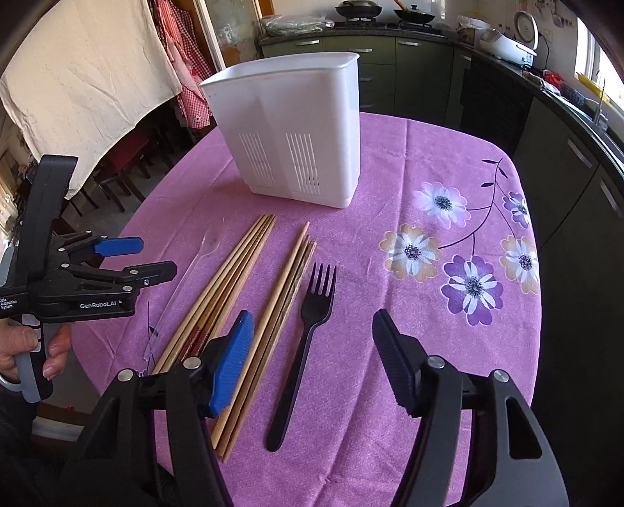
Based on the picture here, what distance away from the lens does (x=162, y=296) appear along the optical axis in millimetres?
239

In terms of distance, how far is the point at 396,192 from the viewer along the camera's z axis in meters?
0.27

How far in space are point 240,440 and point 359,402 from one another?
106 mm

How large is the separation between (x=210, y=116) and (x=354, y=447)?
136.0 centimetres

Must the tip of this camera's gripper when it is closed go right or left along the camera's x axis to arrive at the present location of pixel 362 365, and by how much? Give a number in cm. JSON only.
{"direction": "right", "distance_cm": 4.1}

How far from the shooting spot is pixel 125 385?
5.4cm

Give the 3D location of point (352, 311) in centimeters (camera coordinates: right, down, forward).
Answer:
(3.6, 4.6, 20.2)

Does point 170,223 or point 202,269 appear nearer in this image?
point 202,269

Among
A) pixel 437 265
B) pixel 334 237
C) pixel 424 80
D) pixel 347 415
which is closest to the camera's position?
pixel 347 415

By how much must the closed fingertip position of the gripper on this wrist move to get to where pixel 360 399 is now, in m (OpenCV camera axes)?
(0.039, 0.075, 0.032)

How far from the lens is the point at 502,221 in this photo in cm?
22.1

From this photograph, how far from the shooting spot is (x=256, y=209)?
28.4 cm

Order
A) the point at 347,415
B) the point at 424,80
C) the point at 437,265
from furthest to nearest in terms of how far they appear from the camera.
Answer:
the point at 424,80 > the point at 437,265 > the point at 347,415

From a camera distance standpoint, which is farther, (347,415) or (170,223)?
(170,223)

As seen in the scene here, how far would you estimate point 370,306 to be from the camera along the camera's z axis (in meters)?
0.20

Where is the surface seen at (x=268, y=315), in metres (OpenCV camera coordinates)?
(-0.037, 0.052, 0.208)

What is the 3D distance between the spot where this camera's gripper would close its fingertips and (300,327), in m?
0.08

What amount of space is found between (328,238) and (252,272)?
0.09 meters

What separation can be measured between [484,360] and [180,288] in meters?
0.32

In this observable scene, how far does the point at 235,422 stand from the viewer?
16.1cm

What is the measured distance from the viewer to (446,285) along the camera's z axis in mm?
197

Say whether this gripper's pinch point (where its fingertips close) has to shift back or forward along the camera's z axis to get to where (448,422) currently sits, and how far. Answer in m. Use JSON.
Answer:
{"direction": "back", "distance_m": 0.085}

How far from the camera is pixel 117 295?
0.387 feet

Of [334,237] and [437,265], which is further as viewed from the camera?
[334,237]

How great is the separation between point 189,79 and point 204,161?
884mm

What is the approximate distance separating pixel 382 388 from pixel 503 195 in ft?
0.95

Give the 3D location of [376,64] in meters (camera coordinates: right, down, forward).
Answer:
(0.438, -1.263, 1.153)
